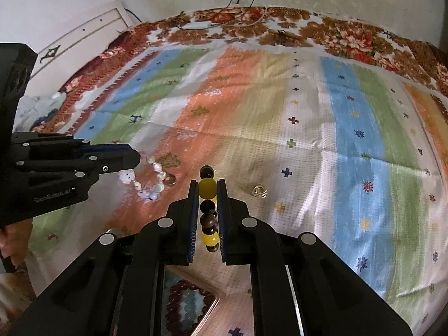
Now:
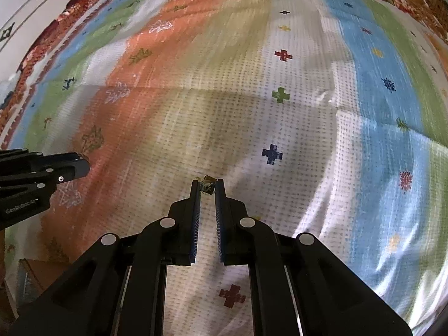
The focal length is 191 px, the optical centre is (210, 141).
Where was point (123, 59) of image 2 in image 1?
[186, 111]
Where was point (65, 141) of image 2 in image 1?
[141, 159]
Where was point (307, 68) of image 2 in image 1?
[306, 128]
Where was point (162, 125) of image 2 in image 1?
[224, 156]
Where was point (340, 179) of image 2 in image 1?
[324, 185]
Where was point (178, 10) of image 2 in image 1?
[222, 80]
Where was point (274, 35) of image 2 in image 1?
[288, 107]
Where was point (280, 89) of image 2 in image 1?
[291, 140]
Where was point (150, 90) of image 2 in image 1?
[212, 135]
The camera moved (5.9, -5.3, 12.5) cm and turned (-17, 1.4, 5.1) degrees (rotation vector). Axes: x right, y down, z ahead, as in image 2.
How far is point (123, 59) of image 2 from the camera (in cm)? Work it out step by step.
Match in image 1: (186, 111)
Lens distortion: too large to triangulate
Depth by eye ≈ 24.6 cm
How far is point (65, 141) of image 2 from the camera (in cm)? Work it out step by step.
Match in image 1: (141, 159)
Lens distortion: too large to triangulate
Depth by eye ≈ 20.1 cm
